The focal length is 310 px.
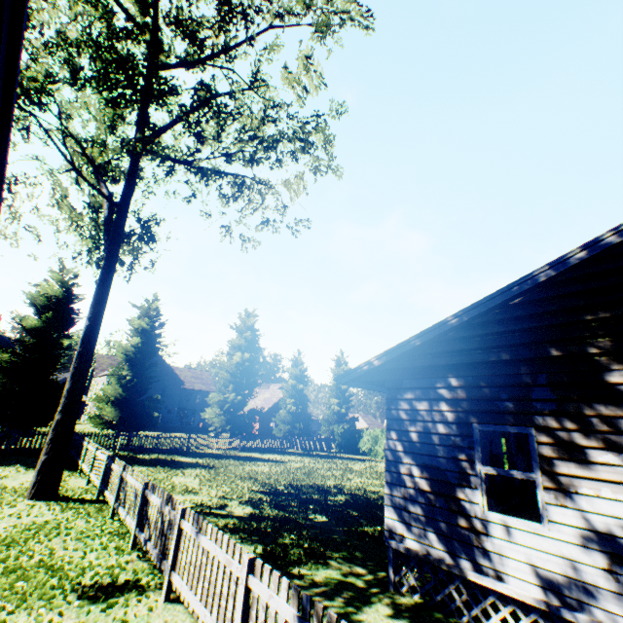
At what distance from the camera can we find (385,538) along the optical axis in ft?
22.5

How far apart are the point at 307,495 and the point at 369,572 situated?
6.67 m

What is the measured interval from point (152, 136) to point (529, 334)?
15.0 meters

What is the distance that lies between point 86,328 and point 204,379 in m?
56.9

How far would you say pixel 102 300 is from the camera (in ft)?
40.4

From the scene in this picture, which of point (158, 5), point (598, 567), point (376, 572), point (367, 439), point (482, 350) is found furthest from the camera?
point (367, 439)

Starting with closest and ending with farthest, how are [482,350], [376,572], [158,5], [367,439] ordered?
[482,350] → [376,572] → [158,5] → [367,439]

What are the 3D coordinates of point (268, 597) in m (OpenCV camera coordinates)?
(-0.52, 3.43, 3.73)

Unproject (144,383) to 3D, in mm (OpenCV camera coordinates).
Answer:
(-13306, 5703, 24828)

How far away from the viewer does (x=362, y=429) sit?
115 feet

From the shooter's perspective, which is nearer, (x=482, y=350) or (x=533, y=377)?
(x=533, y=377)

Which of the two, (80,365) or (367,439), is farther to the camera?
(367,439)

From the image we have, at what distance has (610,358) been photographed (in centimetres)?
498

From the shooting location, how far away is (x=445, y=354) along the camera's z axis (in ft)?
23.0

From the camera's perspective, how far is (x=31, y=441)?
59.9ft

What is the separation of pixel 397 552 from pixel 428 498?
1450mm

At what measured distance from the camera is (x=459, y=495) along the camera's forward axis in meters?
6.02

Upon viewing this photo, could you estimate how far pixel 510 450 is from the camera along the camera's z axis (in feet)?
40.4

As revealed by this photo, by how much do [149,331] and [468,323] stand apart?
2536 centimetres

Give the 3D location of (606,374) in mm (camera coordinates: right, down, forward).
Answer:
(4705, 1000, 4961)

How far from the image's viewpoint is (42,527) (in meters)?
7.91

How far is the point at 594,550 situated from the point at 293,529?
7.39 metres

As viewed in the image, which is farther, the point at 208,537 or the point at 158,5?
the point at 158,5
